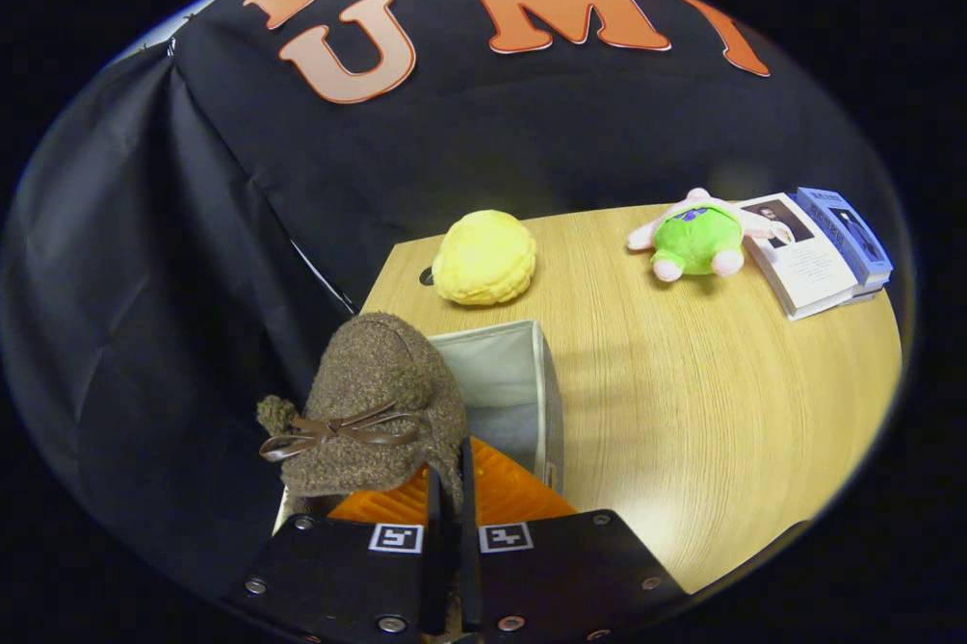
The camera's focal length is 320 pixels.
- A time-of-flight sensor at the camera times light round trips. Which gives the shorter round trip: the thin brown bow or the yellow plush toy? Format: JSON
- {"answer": "the thin brown bow"}
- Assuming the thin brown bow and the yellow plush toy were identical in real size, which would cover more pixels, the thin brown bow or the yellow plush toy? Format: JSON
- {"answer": "the thin brown bow"}
